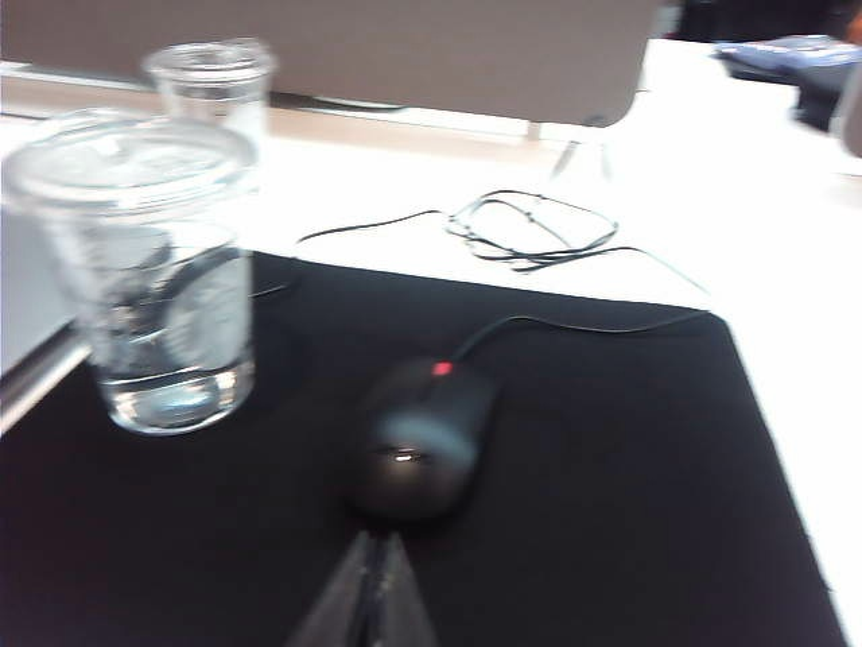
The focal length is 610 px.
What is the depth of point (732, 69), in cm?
101.8
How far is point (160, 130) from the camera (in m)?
0.264
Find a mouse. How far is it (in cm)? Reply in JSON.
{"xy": [418, 444], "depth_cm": 25.2}
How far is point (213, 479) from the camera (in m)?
0.268
